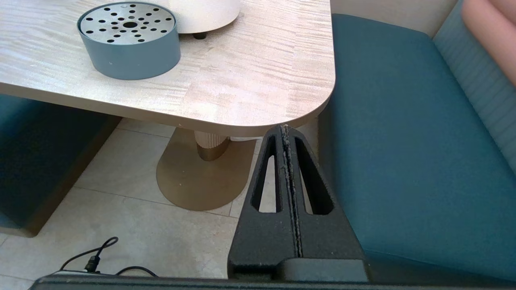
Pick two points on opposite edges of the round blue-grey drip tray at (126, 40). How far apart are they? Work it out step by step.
Real size ≈ 11.3 cm
Edge pixels: (85, 47), (177, 33)
Apparent size = √((177 - 85)² + (47 - 33)²) = 93 px
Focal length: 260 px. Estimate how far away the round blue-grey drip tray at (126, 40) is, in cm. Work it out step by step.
Depth = focal length × real size / apparent size = 260 × 11.3 / 93 = 31.6 cm
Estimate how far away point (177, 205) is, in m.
0.998
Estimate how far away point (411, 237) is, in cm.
58.3
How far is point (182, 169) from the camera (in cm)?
110.0
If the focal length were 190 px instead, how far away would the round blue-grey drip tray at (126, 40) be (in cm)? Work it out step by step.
Depth = focal length × real size / apparent size = 190 × 11.3 / 93 = 23.1 cm
